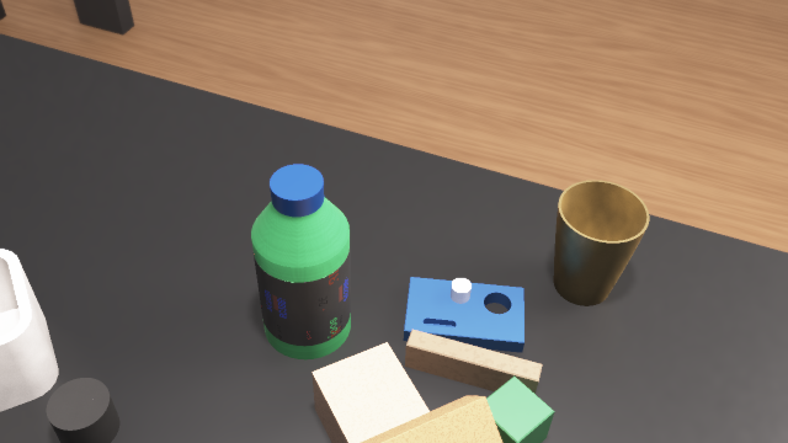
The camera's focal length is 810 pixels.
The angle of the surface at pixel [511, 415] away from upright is 90 degrees.
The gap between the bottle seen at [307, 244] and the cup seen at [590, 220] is 14 cm.
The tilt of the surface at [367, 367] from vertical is 90 degrees.
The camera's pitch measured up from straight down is 45 degrees.
